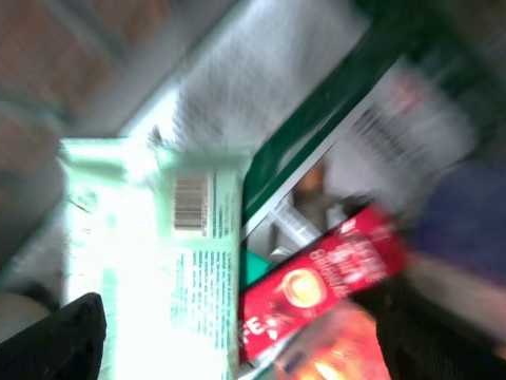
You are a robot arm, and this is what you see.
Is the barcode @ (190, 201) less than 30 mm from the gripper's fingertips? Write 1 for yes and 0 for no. 0
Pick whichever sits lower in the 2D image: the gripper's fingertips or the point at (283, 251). the gripper's fingertips
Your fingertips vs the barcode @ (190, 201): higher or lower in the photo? lower
